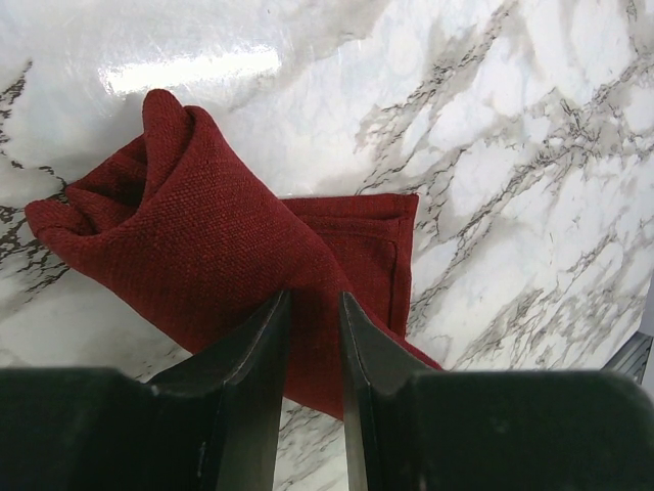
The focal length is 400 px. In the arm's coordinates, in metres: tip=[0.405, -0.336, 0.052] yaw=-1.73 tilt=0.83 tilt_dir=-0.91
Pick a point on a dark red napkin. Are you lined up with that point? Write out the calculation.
Dark red napkin: pixel (171, 224)
Where the gripper would land if lowered straight down: (308, 298)
Offset right in the picture: about -0.046 m
Offset up in the picture: about 0.035 m
Picture right, in the arm's axes = (cos(yaw), sin(yaw)) = (cos(-1.73), sin(-1.73)) = (-0.159, -0.987)
Picture up, in the arm's axes = (-sin(yaw), cos(yaw)) = (0.987, -0.159)
Move = offset right * picture right + offset up * picture up = -0.046 * (-0.159, -0.987) + 0.035 * (0.987, -0.159) = (0.042, 0.040) m
New position = tip + move = (0.405, -0.336) + (0.042, 0.040) = (0.447, -0.296) m
Distance to move = sqrt(0.042^2 + 0.040^2) = 0.058 m
Lined up (within 0.02 m)? 0.058 >= 0.02, so no
